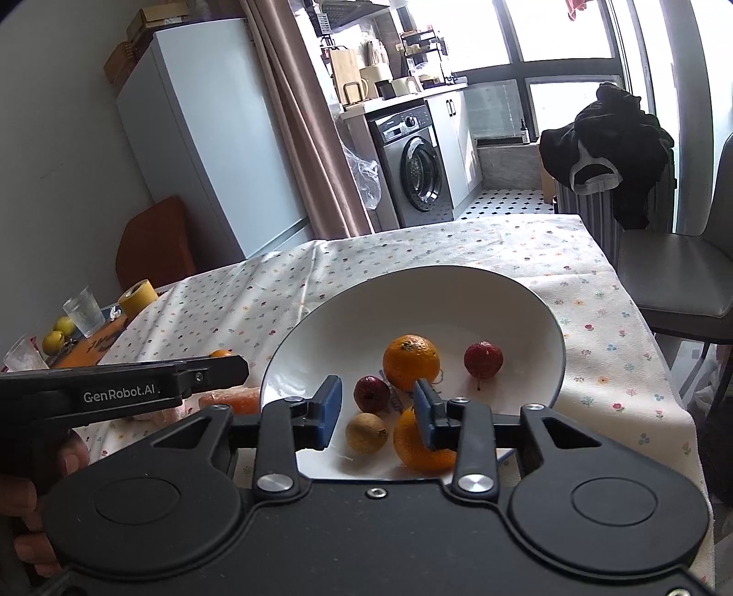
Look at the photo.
Please verify whether the lens is less than 50 cm from the spot at pixel (163, 91). -> no
How long would a straight line from the spot at pixel (621, 382) to the large mandarin seen at (411, 361) be? -> 14.8 cm
Who's farther from the camera here, the large mandarin seen at (411, 361) or the spot at pixel (164, 327)? -> the spot at pixel (164, 327)
How far away from the viewer does the spot at pixel (404, 180) sit? -> 169.6 cm
How far are the tan round fruit seen at (366, 432) and the spot at pixel (164, 327) from each other? -> 41.4 cm
